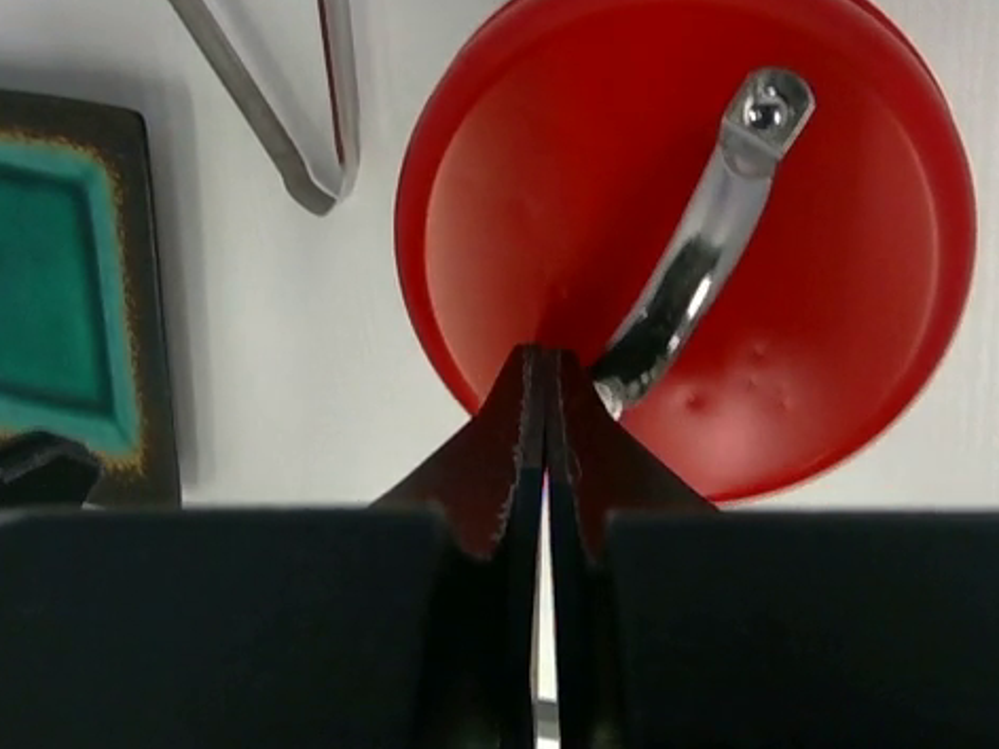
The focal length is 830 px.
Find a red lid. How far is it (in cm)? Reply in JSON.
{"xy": [561, 140], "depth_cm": 15.4}
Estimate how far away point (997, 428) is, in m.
0.309
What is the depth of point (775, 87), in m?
0.138
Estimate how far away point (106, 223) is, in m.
0.354
